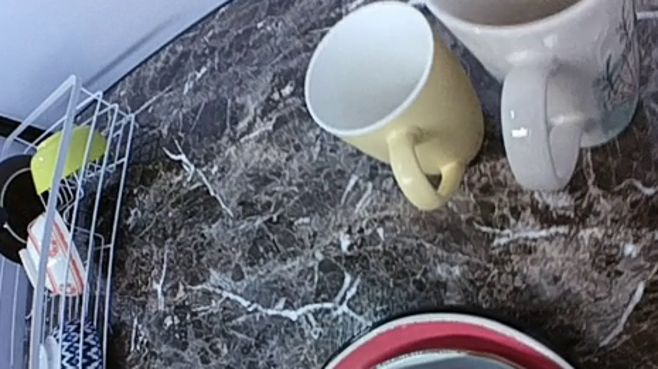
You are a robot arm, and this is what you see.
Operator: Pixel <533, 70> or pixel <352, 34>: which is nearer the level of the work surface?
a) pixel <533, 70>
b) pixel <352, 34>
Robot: b
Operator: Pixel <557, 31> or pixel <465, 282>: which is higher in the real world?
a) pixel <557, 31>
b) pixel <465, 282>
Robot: a
